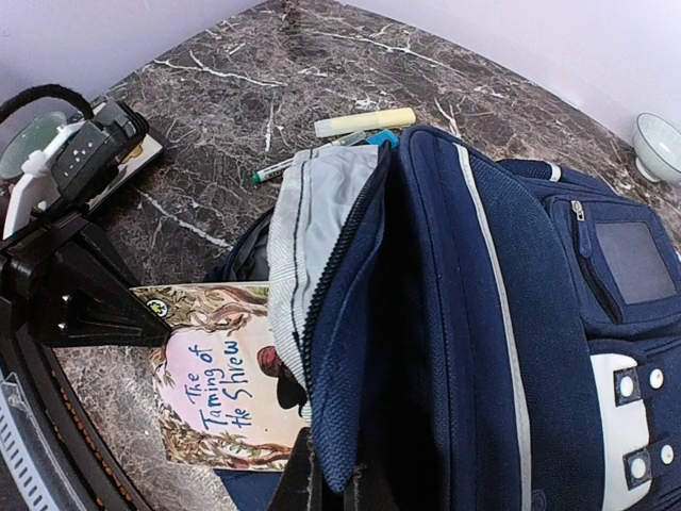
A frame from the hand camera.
[INFO] the point at (x=208, y=456) distance to camera (m): 0.205
[INFO] depth to the point at (x=133, y=477) (m): 0.235
[INFO] Euclidean distance the point at (x=133, y=477) to the point at (x=66, y=445) (m): 0.082
[INFO] Distance (the point at (x=335, y=422), the point at (x=83, y=176)) (m): 0.157
